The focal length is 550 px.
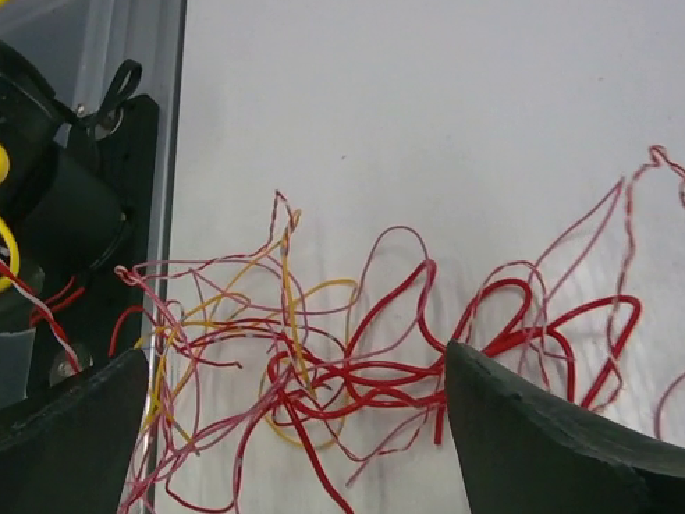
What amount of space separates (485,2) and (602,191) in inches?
5.20

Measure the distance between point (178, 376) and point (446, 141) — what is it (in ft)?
0.586

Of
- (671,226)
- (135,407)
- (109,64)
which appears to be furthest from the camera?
(109,64)

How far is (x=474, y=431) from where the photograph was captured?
12.1 cm

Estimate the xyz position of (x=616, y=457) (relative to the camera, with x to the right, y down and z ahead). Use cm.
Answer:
(3.6, 2.7, 7.3)

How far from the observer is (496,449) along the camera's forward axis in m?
0.106

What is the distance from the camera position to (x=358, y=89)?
1.021 ft

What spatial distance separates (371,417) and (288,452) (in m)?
0.040

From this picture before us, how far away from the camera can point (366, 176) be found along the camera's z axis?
28.5 centimetres

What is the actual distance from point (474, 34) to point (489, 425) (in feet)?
0.802

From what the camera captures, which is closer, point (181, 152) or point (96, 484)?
point (96, 484)

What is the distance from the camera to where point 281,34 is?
355mm

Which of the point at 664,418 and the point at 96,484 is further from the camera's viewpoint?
the point at 664,418

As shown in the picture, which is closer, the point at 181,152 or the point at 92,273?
the point at 92,273

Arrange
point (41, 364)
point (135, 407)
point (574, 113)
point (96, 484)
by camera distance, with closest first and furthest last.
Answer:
1. point (96, 484)
2. point (135, 407)
3. point (574, 113)
4. point (41, 364)

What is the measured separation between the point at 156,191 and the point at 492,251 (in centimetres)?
20.1

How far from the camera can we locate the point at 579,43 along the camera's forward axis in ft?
0.893

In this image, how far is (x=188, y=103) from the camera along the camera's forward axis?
362 mm

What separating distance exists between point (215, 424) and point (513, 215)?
6.60 inches

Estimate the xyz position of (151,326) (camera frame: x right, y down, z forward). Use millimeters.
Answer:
(-104, 38, 291)

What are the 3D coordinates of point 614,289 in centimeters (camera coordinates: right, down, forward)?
(10.6, 1.3, 21.9)

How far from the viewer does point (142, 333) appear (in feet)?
0.951

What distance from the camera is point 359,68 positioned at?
0.318 m
